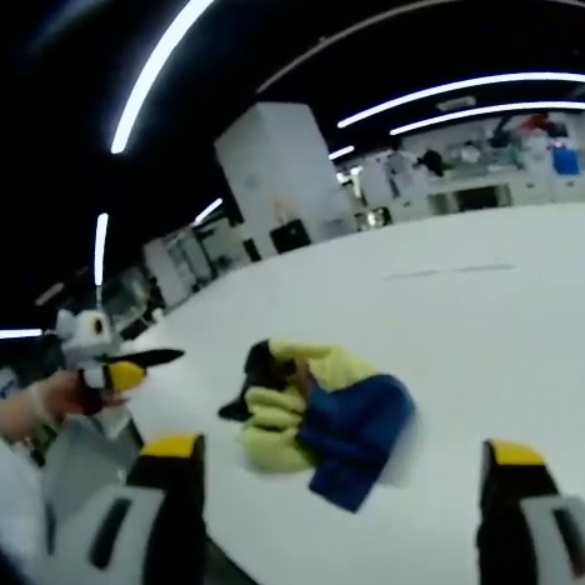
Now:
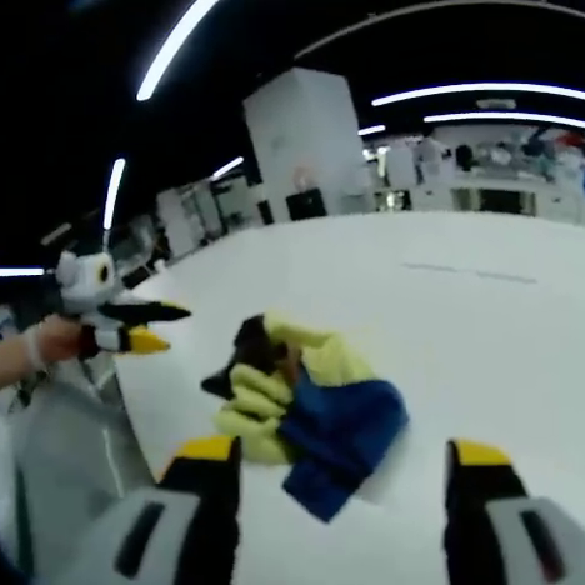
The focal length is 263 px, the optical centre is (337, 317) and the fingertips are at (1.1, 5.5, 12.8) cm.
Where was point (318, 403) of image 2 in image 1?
[330, 406]
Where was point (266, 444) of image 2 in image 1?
[288, 451]
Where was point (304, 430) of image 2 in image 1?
[321, 432]
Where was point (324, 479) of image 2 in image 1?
[347, 474]
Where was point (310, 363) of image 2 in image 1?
[317, 372]
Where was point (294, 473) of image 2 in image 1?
[318, 473]
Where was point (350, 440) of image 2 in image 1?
[364, 433]
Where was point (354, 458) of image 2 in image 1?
[370, 449]
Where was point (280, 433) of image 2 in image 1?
[299, 438]
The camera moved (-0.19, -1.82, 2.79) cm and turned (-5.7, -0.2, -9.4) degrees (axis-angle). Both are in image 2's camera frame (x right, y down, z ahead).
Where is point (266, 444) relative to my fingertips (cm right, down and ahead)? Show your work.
In image 1: (288, 451)
Lens distortion: large, but it mostly cancels out here
With the camera's turn undone = (288, 451) rotated by (5.7, 0.2, 9.4) degrees = (273, 410)
Shift in y = 410 - 444 = -34 px
Pixels from centre = 410 - 317 = 93 px
Depth = (focal length · move down - pixels from centre · move ahead) / shift = (263 · (-1.82) - 93 · 2.79) / (-34) = (-478.66 - 259.47) / (-34) = -738.13 / (-34) = 21.7 cm
Right of the camera ≈ -6.6 cm
Down from the camera ≈ 11.8 cm
From the fingertips = (right, down, depth) - fingertips = (-6.6, 11.8, 21.7) - (1.1, 5.5, 12.8) = (-7.7, 6.3, 8.9) cm
Would closing now pinch that exact spot? no
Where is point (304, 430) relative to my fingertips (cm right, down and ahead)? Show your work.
In image 1: (321, 432)
Lens distortion: small
With the camera's turn undone = (321, 432) rotated by (5.7, 0.2, 9.4) degrees = (307, 398)
Shift in y = 398 - 430 = -32 px
Pixels from centre = 398 - 317 = 81 px
Depth = (focal length · move down - pixels from centre · move ahead) / shift = (263 · (-1.82) - 81 · 2.79) / (-32) = (-478.66 - 225.99) / (-32) = -704.65 / (-32) = 22.0 cm
Right of the camera ≈ -3.0 cm
Down from the camera ≈ 10.3 cm
From the fingertips = (right, down, depth) - fingertips = (-3.0, 10.3, 22.0) - (1.1, 5.5, 12.8) = (-4.1, 4.8, 9.2) cm
Would closing now pinch that exact spot? no
